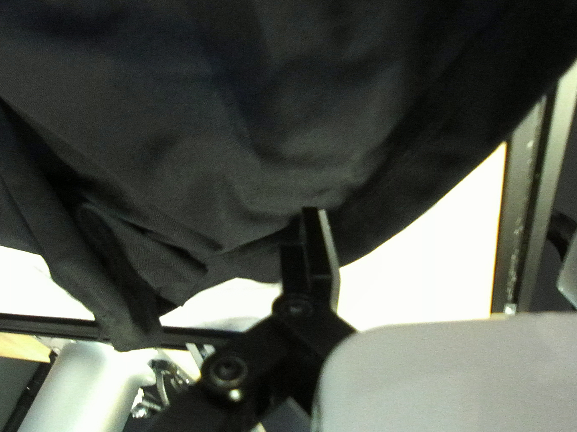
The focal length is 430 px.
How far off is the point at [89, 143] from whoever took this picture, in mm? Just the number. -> 174
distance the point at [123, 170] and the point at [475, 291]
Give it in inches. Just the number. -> 8.0
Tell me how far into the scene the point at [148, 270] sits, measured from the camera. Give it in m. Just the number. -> 0.266
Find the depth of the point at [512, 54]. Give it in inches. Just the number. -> 5.2
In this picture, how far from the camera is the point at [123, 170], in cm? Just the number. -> 17.9
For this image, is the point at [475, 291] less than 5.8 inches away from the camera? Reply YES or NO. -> NO
